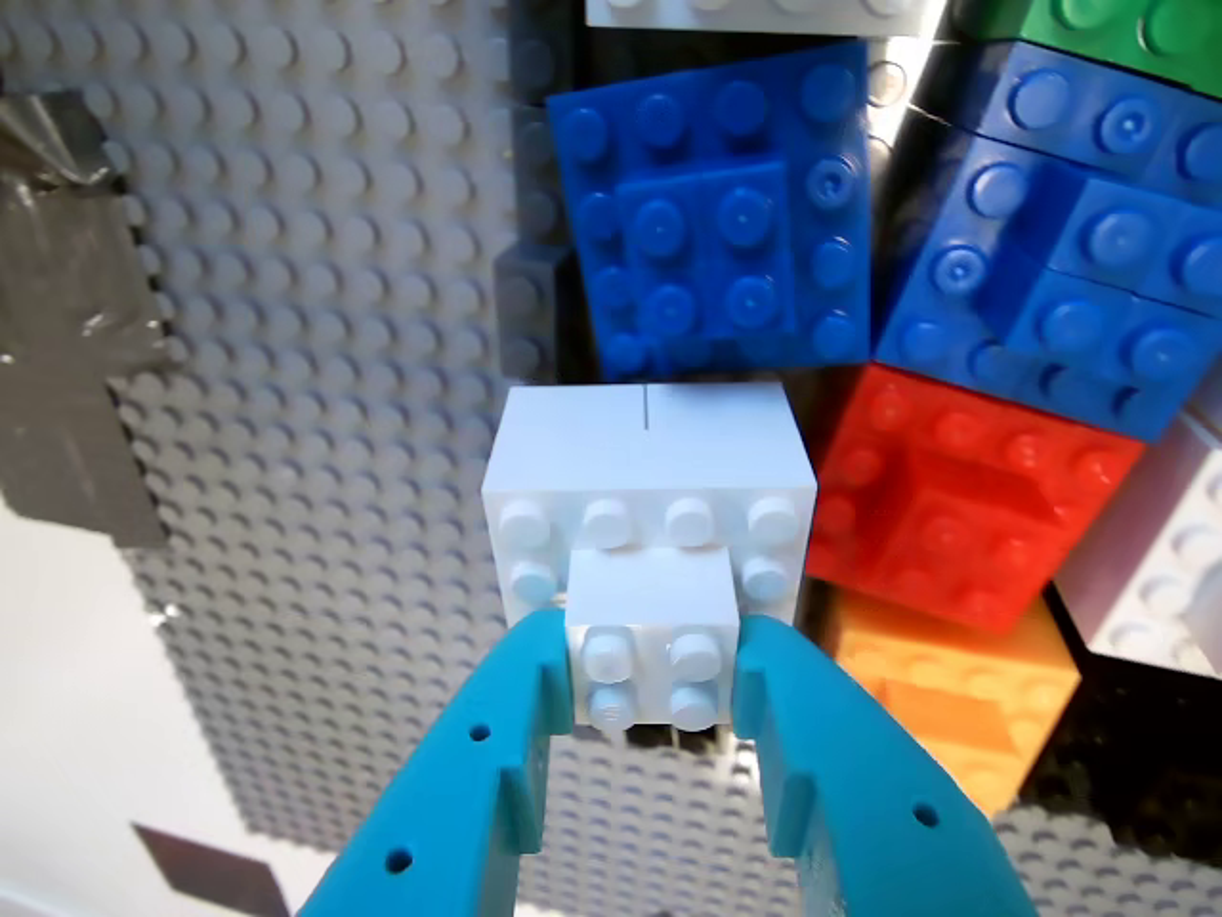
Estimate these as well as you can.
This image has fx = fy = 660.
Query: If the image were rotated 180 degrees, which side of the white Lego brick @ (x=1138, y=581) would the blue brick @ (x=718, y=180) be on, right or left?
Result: right
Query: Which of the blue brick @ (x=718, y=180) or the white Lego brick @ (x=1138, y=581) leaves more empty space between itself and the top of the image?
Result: the white Lego brick
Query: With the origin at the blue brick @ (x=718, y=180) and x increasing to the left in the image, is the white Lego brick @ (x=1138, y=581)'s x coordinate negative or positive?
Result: negative
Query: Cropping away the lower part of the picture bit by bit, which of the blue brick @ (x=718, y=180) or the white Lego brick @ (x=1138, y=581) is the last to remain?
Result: the blue brick
